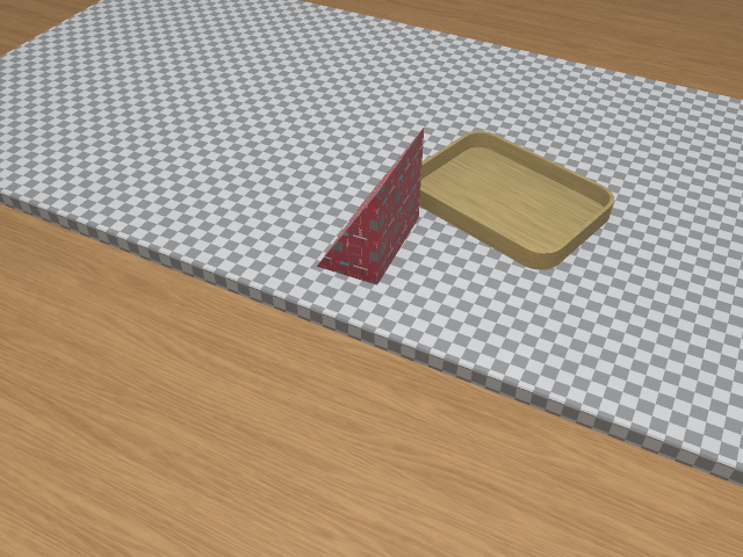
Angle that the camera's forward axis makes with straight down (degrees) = 46
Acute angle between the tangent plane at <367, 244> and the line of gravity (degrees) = 0
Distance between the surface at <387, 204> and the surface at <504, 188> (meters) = 0.287
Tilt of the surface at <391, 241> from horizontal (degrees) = 90
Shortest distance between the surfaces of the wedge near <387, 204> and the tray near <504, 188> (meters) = 0.022
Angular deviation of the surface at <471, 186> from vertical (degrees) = 90
